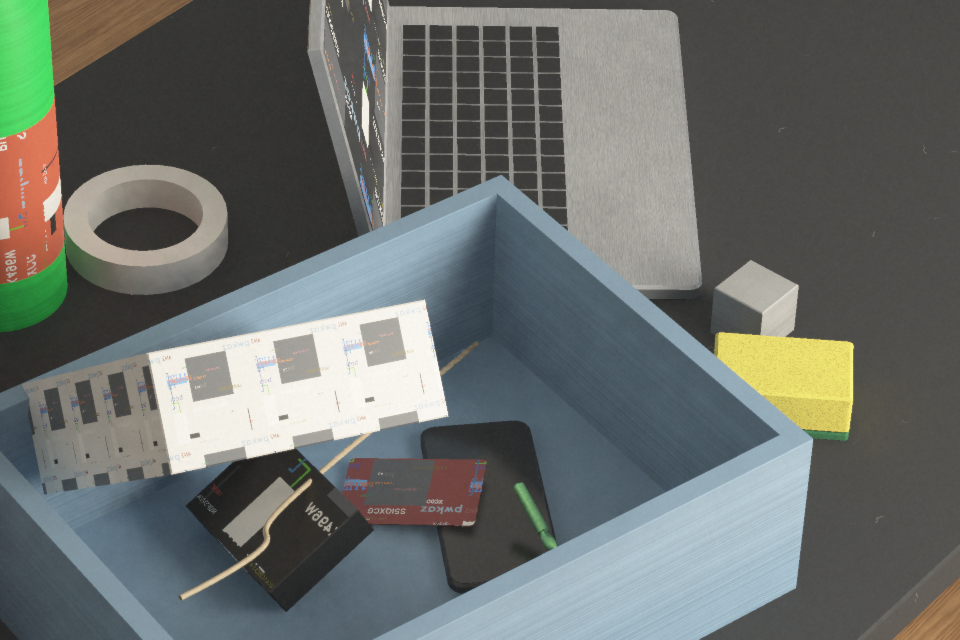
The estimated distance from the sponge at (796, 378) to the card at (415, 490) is 0.25 m.
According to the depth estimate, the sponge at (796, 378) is 2.16 m from the camera.
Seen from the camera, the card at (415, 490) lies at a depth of 2.10 m.
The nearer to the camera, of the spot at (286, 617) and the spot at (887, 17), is the spot at (286, 617).
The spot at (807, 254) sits 2.31 m from the camera.
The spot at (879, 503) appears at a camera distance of 2.12 m.
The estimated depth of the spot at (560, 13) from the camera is 2.49 m.
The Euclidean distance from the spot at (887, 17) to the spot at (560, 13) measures 0.24 m.
